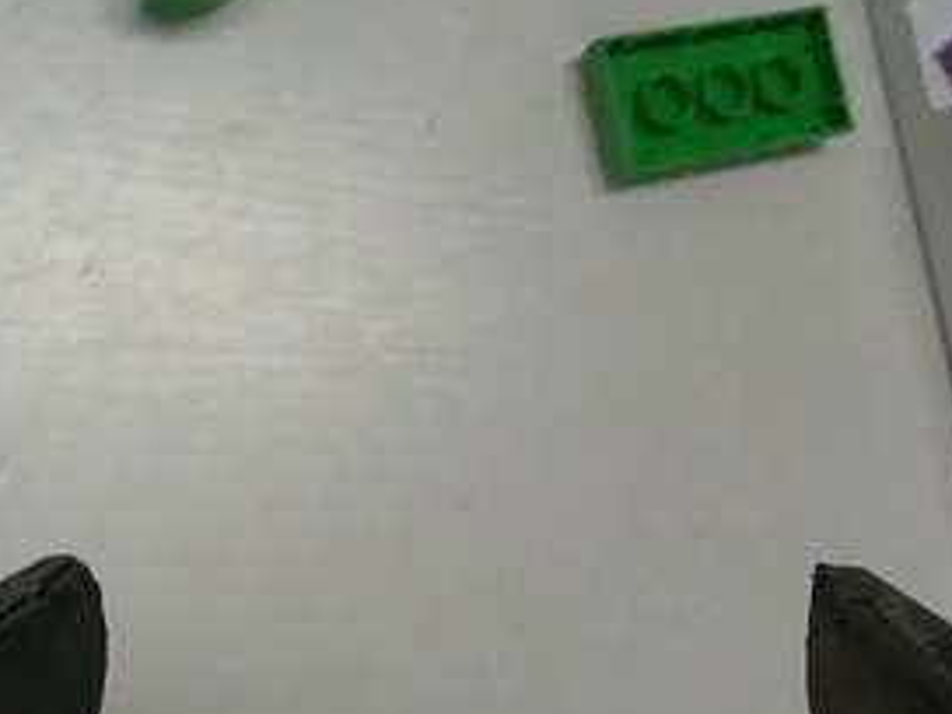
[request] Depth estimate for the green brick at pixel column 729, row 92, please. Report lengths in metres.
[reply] 0.331 m
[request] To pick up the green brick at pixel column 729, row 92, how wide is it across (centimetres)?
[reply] 3.5 cm
